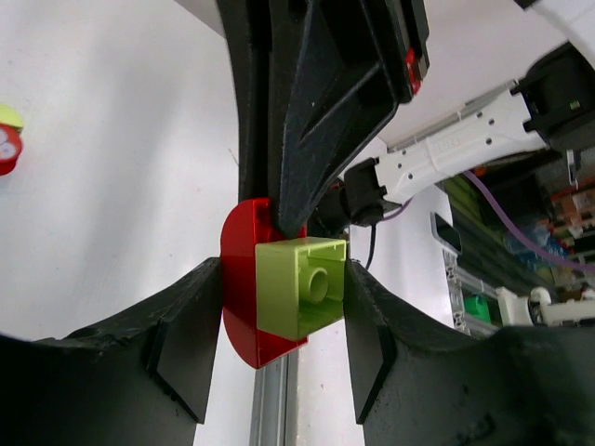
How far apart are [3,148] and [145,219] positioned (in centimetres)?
14.4

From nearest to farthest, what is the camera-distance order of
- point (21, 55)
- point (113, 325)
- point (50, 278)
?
point (113, 325) < point (50, 278) < point (21, 55)

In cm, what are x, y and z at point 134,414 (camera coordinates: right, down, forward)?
(-3.1, 3.6, 7.0)

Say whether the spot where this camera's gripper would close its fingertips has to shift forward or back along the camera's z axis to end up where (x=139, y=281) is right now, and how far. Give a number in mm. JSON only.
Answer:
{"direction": "forward", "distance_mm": 237}

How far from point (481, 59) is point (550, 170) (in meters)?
3.627

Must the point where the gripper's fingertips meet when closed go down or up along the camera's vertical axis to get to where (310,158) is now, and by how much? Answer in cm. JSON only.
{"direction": "up", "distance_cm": 4.3}

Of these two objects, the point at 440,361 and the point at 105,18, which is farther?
the point at 105,18

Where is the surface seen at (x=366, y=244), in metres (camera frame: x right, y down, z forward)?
(0.135, 0.036, 0.713)

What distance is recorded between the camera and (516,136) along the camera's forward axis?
39.8 centimetres

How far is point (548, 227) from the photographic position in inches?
153.35

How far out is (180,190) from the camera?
1.505 feet

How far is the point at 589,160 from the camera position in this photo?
139.29 inches

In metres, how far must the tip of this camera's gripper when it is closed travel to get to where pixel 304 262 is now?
0.023

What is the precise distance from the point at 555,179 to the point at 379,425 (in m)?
4.438

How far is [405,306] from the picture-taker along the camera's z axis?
95 mm

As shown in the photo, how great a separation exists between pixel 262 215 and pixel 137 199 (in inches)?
12.82

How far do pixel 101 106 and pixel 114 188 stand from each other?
10.2 centimetres

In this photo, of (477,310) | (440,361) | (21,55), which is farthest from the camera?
(477,310)

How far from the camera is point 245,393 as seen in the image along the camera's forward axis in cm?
43.1

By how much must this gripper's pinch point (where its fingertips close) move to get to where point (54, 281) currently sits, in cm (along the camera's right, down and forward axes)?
(-21.7, 3.4, 18.3)

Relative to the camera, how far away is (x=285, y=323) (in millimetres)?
128

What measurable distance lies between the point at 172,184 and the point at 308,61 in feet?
1.190

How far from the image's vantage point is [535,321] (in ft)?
3.252

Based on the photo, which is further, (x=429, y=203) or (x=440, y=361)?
(x=429, y=203)

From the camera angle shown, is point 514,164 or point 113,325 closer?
point 113,325

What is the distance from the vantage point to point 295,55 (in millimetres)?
123

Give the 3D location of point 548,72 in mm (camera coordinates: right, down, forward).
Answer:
(262, -161, 377)
